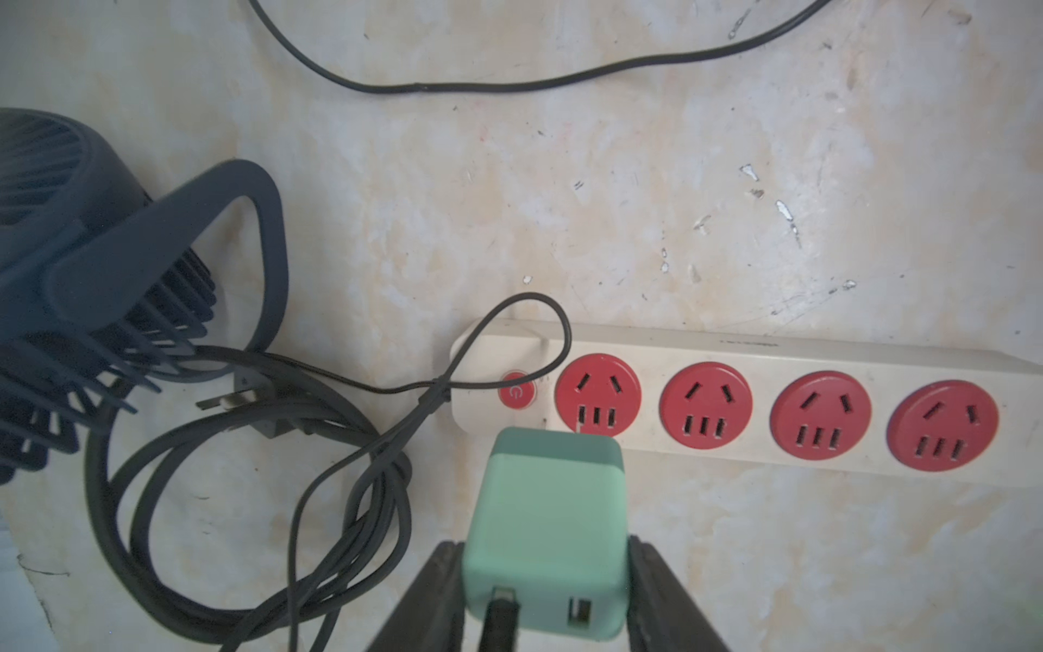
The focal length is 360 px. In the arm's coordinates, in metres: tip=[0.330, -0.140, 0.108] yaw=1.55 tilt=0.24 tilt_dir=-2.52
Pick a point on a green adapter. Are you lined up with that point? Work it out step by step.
Green adapter: pixel (547, 496)
Spot straight below the gripper: (533, 550)
Gap right in the image ≈ 0.004 m
Gap up in the image ≈ 0.013 m
Image right, in the arm's axes = (cos(yaw), sin(yaw)) = (cos(1.55), sin(1.55)) = (0.021, 1.000)
Image up, in the arm's axes = (-sin(yaw), cos(yaw)) = (-1.000, 0.021)
Move = gap right × image right + gap up × image up = 0.004 × (0.021, 1.000) + 0.013 × (-1.000, 0.021) = (-0.013, 0.004) m
Goal = tip + move = (0.330, -0.140) + (-0.013, 0.004) = (0.317, -0.136) m
Distance to move = √((-0.013)² + 0.004²) = 0.014 m
Lined up (within 0.02 m)? 0.014 < 0.02, so yes
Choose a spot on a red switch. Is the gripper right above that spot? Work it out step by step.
Red switch: pixel (516, 392)
Spot straight below the gripper: (533, 550)
Gap right in the image ≈ -0.016 m
Gap up in the image ≈ 0.012 m
Image right, in the arm's axes = (cos(yaw), sin(yaw)) = (cos(1.55), sin(1.55)) = (0.021, 1.000)
Image up, in the arm's axes = (-sin(yaw), cos(yaw)) = (-1.000, 0.021)
Move = gap right × image right + gap up × image up = -0.016 × (0.021, 1.000) + 0.012 × (-1.000, 0.021) = (-0.012, -0.016) m
Goal = tip + move = (0.330, -0.140) + (-0.012, -0.016) = (0.318, -0.156) m
Distance to move = √((-0.012)² + (-0.016)²) = 0.02000 m
Lined up (within 0.02 m)? 0.02000 ≥ 0.02, so no
